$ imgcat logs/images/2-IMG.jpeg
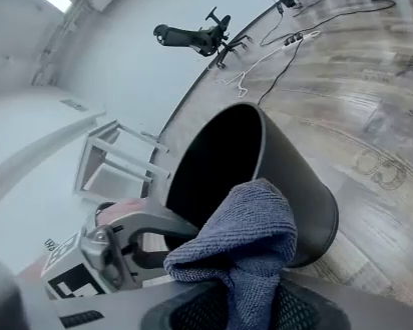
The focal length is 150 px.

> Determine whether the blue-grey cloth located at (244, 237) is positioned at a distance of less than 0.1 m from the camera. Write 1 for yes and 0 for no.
1
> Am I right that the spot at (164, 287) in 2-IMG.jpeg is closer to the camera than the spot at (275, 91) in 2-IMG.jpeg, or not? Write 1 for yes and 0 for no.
1
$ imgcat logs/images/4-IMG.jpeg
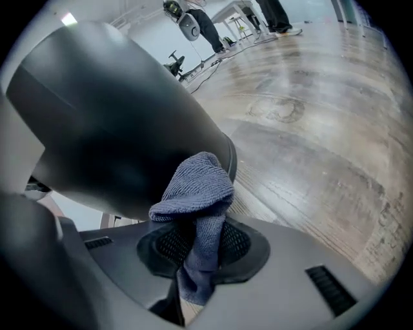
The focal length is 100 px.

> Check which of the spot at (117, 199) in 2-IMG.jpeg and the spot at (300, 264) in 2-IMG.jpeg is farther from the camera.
the spot at (117, 199) in 2-IMG.jpeg
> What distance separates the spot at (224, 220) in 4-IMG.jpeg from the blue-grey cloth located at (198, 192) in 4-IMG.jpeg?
0.04 m
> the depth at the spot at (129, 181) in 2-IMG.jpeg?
2.11 m
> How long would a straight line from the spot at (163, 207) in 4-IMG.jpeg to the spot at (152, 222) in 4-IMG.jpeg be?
0.02 m
